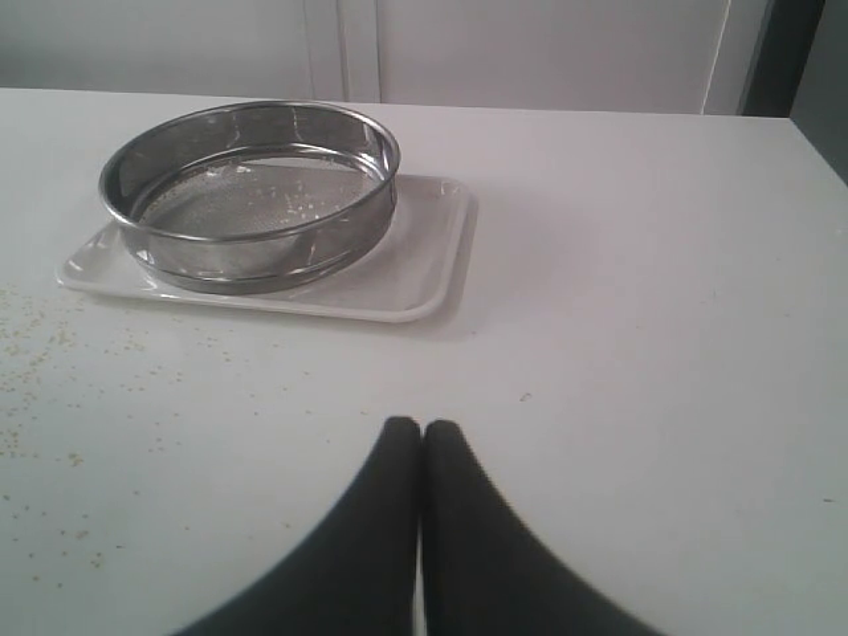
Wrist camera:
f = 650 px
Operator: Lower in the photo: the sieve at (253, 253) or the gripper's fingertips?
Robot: the gripper's fingertips
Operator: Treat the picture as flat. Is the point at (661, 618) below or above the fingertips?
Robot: below
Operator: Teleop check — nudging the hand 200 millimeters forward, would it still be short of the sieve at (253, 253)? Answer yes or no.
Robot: yes
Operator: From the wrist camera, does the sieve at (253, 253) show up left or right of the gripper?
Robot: left
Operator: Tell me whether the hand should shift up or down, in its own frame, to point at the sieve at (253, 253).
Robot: down
